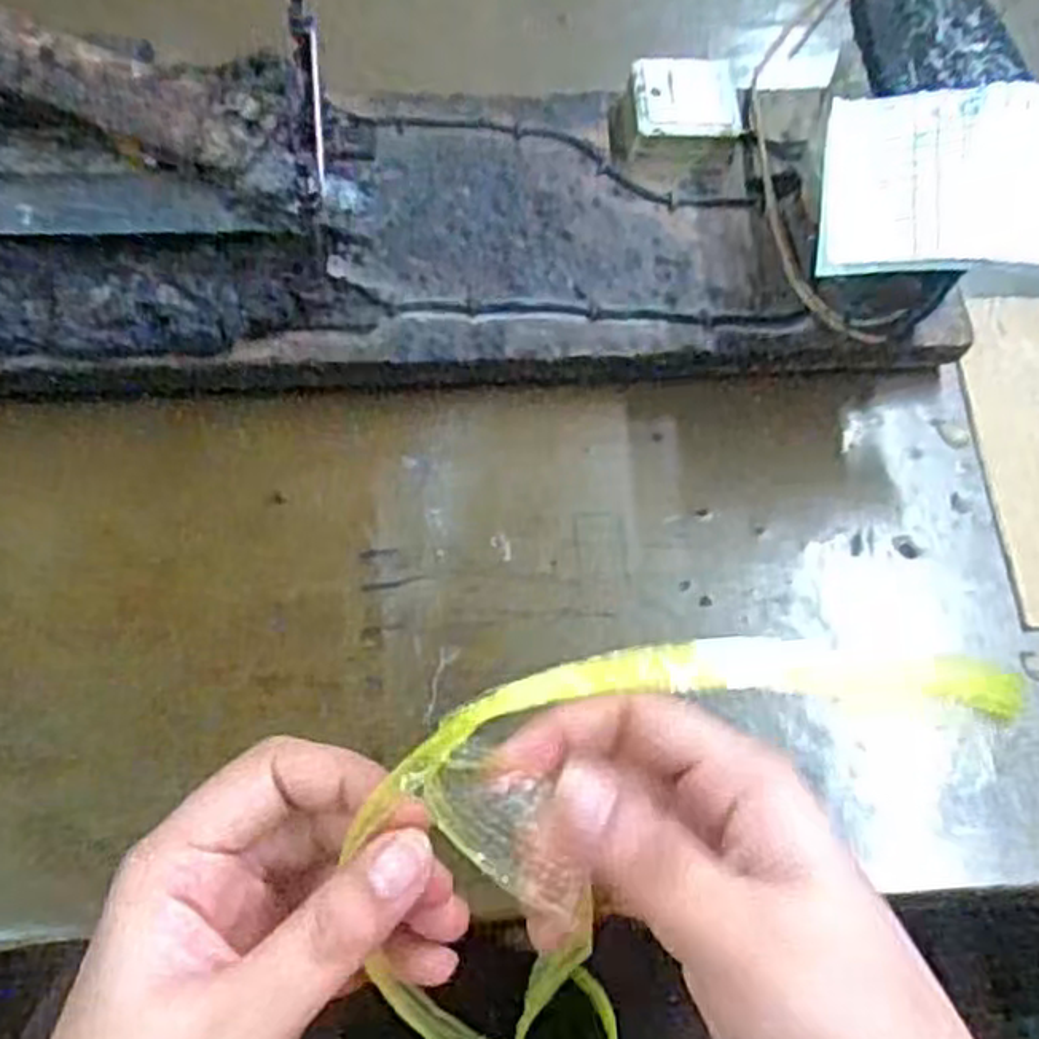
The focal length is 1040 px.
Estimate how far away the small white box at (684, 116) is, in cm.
47.5
